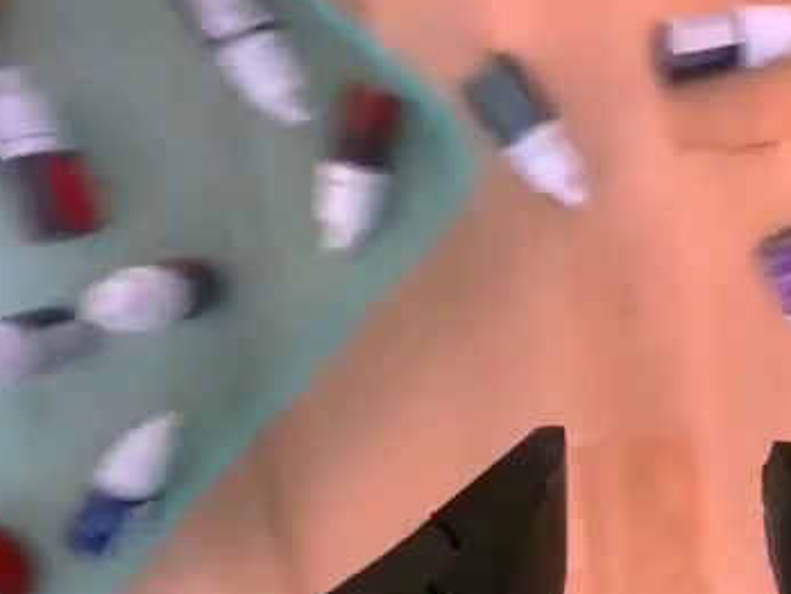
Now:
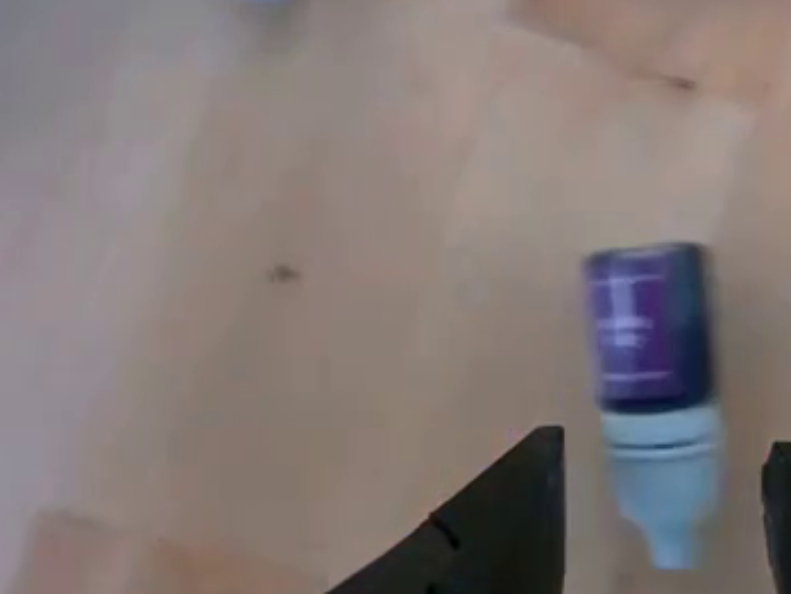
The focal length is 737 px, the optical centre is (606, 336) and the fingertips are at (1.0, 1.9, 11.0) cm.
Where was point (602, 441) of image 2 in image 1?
out of view
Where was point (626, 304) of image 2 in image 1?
[790, 268]
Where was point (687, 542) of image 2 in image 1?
out of view
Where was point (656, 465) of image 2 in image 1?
out of view
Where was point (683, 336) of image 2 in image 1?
out of view
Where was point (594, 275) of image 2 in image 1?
[768, 260]
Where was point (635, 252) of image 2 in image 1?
[780, 241]
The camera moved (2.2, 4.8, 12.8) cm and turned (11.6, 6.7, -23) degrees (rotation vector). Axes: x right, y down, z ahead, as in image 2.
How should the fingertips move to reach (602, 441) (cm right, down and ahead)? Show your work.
Match in image 1: out of view, so can't triangulate
Depth by eye ≈ 12.0 cm
Right of the camera = (x - centre x) × depth / focal length = (602 - 606) × 12.0 / 737 = -0.1 cm
Down from the camera = (y - centre y) × depth / focal length = (441 - 336) × 12.0 / 737 = 1.7 cm
Offset = (right, down, depth) - fingertips = (-0.1, 1.7, 12.0) - (1.0, 1.9, 11.0) = (-1.1, -0.2, 1.0) cm
If I closed now, would that point be between the fingertips? maybe
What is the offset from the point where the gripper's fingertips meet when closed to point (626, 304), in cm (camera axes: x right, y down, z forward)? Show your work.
Match in image 1: (790, 268)
Lens distortion: small
Corrected for the turn = (790, 268) rotated by (-11.6, -6.7, 23) degrees = (686, 473)
Parallax in y = 473 - 304 = 169 px
Pixels from centre = 473 - 336 = 137 px
Depth = (focal length × move down - pixels from centre × move ahead) / parallax = (737 × 4.8 - 137 × 12.8) / 169 = (3537.6 - 1753.6) / 169 = 1784 / 169 = 10.6 cm
Right of the camera = (x - centre x) × depth / focal length = (626 - 606) × 10.6 / 737 = 0.3 cm
Down from the camera = (y - centre y) × depth / focal length = (304 - 336) × 10.6 / 737 = -0.5 cm
Offset = (right, down, depth) - fingertips = (0.3, -0.5, 10.6) - (1.0, 1.9, 11.0) = (-0.7, -2.4, -0.4) cm
If I closed now, would that point be between the fingertips? no
